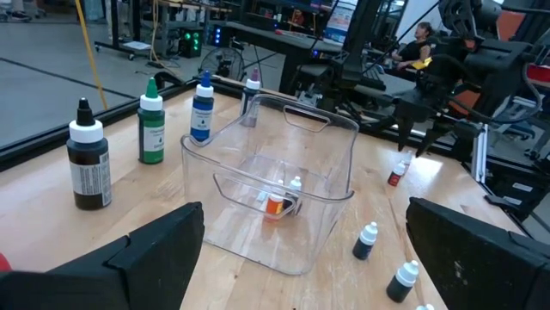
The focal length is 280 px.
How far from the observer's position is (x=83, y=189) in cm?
28.0

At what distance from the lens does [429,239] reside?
9.1 centimetres

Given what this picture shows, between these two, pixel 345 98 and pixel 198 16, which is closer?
pixel 345 98

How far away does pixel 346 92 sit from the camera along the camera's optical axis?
0.71 metres

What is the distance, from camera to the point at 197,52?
366.3 centimetres

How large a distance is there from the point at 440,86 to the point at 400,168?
0.492 feet

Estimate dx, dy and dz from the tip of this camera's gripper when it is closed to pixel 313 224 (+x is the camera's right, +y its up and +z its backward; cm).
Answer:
(2.2, -4.0, -13.7)

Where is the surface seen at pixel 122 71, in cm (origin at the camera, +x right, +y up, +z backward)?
(-163.9, 90.5, -292.1)

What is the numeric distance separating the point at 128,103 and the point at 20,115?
1.93 meters

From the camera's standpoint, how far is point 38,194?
29.2 cm

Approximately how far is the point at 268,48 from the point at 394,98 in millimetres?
728

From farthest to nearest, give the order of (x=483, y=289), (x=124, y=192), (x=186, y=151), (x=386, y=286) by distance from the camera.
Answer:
(x=124, y=192) → (x=386, y=286) → (x=186, y=151) → (x=483, y=289)

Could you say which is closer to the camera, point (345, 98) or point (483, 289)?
point (483, 289)

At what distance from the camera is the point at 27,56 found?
107.70 inches

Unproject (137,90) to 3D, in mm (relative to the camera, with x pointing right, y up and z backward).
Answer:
(-1287, 615, -2552)

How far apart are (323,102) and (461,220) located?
64.6 centimetres

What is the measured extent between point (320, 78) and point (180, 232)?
64.6 centimetres

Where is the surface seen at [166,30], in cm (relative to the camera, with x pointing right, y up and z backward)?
(-134.6, 153.6, -334.8)

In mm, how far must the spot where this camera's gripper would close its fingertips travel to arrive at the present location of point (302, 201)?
130

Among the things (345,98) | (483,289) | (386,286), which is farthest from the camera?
(345,98)

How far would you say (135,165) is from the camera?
374 millimetres

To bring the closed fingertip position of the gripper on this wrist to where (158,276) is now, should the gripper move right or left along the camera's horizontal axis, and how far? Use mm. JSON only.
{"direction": "left", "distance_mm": 42}

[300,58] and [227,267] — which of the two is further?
[300,58]

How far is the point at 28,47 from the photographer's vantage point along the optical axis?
2956 millimetres

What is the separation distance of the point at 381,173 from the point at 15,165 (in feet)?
1.83

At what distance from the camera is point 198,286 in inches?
9.69

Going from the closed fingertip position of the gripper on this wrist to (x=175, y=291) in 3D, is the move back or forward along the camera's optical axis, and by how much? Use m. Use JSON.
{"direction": "back", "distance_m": 0.026}
